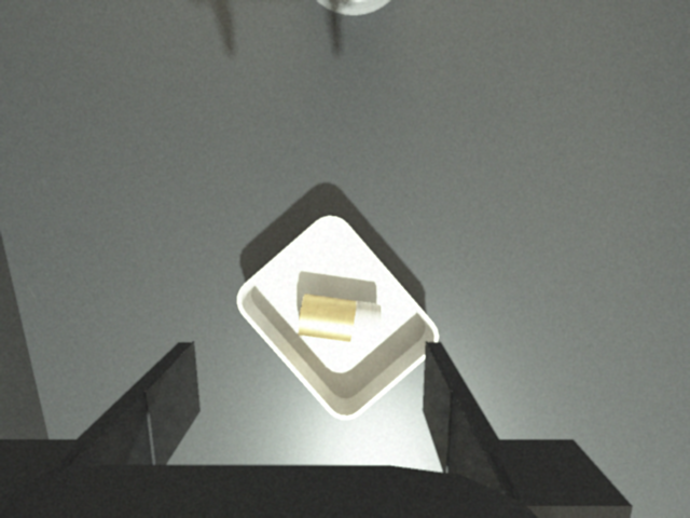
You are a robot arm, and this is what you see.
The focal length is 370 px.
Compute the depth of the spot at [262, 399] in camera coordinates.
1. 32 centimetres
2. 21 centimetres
1.

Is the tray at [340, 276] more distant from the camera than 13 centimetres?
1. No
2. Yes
2.

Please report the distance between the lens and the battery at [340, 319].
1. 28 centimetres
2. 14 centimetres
1.

